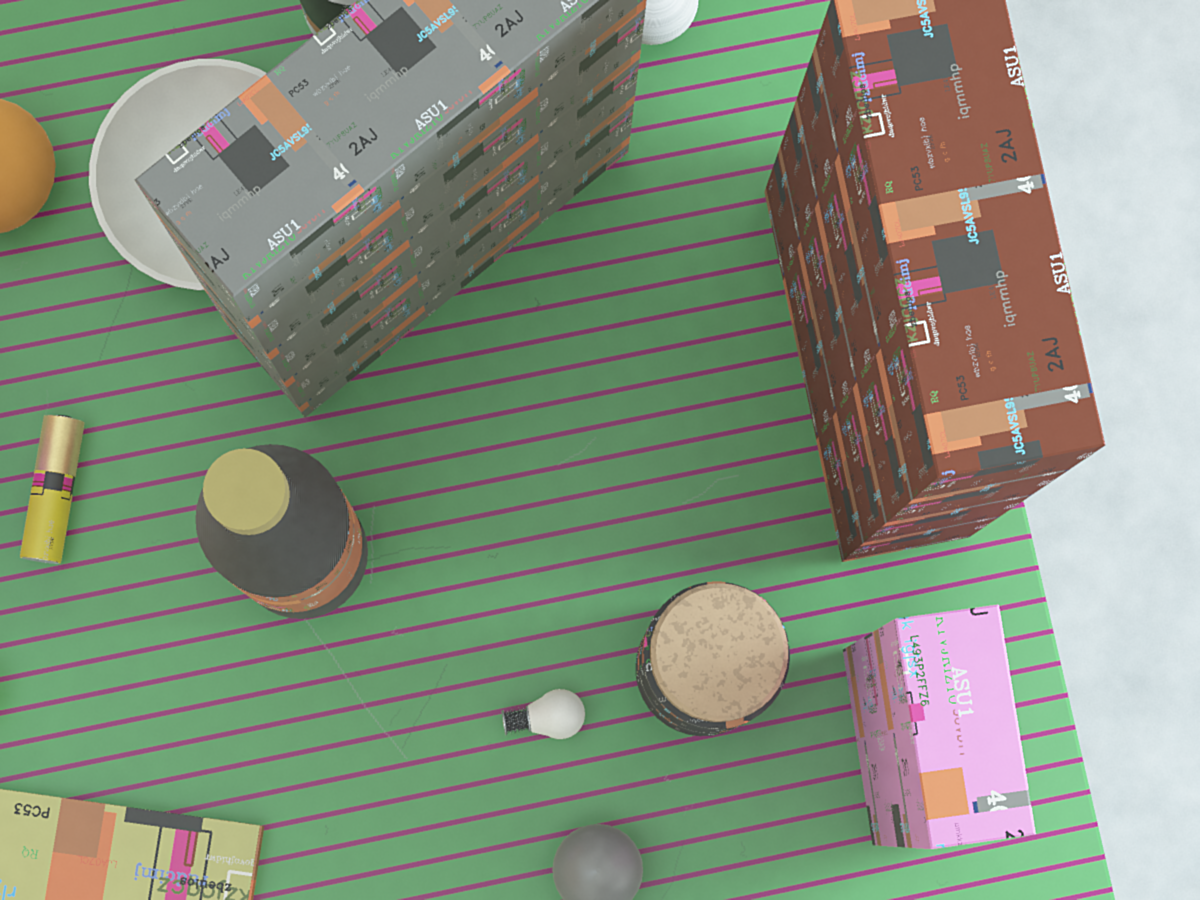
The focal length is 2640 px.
**I'm trying to figure out if the box at column 926, row 276 or the jar at column 712, row 659 is closer to the camera. Which?**
the box

**How far from the box at column 926, row 276 is the bottle at column 281, row 530?**
approximately 26.6 cm

**Give me the range from the camera to the spot at pixel column 902, row 804.**
approximately 106.6 cm

**Now find how far the jar at column 712, row 659 is from the spot at pixel column 991, row 177.**
approximately 25.0 cm

**What distance separates the bottle at column 281, row 530 from the camera?**
approximately 100.3 cm

**I need the actual distance from the spot at pixel column 374, row 4 to the spot at pixel column 707, row 1, not the on-screen one.**
approximately 32.5 cm

**distance camera the spot at pixel column 331, row 312**
approximately 106.1 cm

